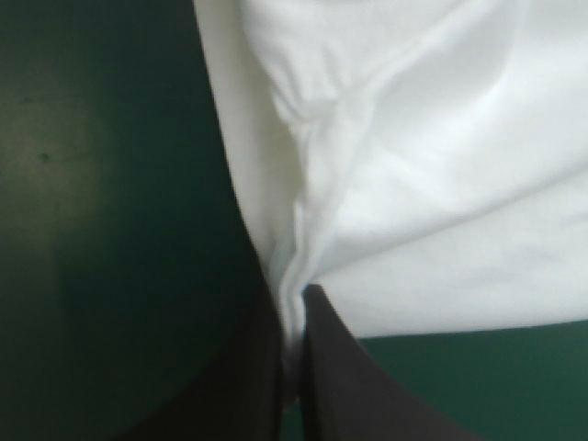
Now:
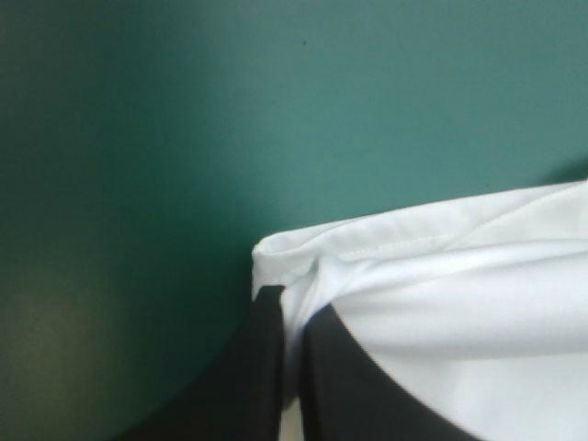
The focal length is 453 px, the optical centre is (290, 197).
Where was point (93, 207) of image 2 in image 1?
out of view
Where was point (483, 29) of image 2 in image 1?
out of view
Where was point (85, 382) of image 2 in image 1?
out of view
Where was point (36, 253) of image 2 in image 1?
out of view
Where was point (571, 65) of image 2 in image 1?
out of view
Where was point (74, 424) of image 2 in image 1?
out of view
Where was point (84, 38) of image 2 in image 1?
out of view
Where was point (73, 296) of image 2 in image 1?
out of view
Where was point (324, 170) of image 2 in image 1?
out of view
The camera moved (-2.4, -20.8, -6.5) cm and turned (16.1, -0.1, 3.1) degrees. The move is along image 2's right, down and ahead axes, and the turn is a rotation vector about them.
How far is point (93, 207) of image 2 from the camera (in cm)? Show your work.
Same point in image 1: out of view, so can't triangulate
Estimated depth ≈ 18.0 cm
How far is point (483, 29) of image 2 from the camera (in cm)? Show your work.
Same point in image 1: out of view, so can't triangulate
Estimated depth ≈ 20.1 cm
